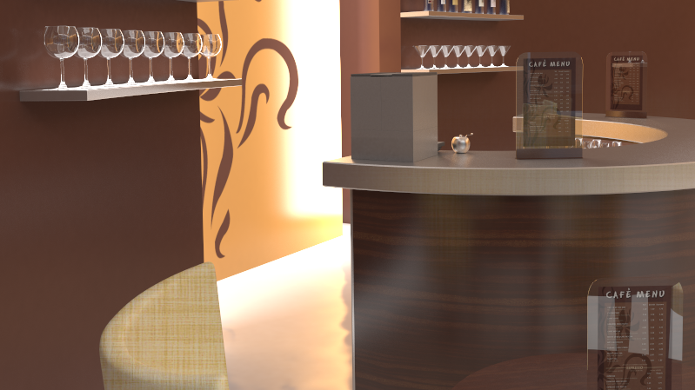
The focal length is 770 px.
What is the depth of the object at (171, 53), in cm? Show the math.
Opposite edges: (172, 31), (174, 81)
Real size: about 22.5 cm
Size in the image = sqrt((174 - 172)^2 + (81 - 31)^2) = 50 px
Distance from the camera = focal length * real size / size in the image = 770 * 22.5 / 50 = 346.5 cm
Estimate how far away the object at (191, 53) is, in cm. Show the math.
Opposite edges: (192, 32), (191, 80)
Real size: about 22.6 cm
Size in the image = sqrt((192 - 191)^2 + (80 - 32)^2) = 48 px
Distance from the camera = focal length * real size / size in the image = 770 * 22.6 / 48 = 362.5 cm
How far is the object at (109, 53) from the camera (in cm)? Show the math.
Opposite edges: (111, 28), (112, 85)
Real size: about 22.2 cm
Size in the image = sqrt((112 - 111)^2 + (85 - 28)^2) = 57 px
Distance from the camera = focal length * real size / size in the image = 770 * 22.2 / 57 = 299.9 cm
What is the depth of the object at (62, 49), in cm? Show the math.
Opposite edges: (61, 25), (61, 89)
Real size: about 22.3 cm
Size in the image = 89 - 25 = 64 px
Distance from the camera = focal length * real size / size in the image = 770 * 22.3 / 64 = 268.3 cm
